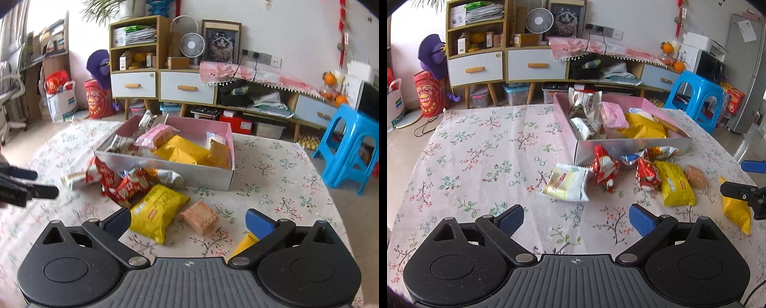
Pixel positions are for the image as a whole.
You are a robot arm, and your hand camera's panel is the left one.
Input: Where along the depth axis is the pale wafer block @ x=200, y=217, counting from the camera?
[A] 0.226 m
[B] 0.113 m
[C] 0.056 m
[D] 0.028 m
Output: [A] 0.226 m
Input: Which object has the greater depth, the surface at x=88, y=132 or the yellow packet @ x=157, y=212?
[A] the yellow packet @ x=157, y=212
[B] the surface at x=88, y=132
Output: [B] the surface at x=88, y=132
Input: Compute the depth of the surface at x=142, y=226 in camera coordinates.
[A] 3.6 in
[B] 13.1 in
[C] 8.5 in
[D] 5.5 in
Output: [C] 8.5 in
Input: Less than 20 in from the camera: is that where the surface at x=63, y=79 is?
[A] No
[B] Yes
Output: [A] No
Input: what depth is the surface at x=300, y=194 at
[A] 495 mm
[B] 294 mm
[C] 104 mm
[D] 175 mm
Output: [B] 294 mm
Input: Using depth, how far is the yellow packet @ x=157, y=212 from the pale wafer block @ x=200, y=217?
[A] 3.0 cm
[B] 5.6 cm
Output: [B] 5.6 cm
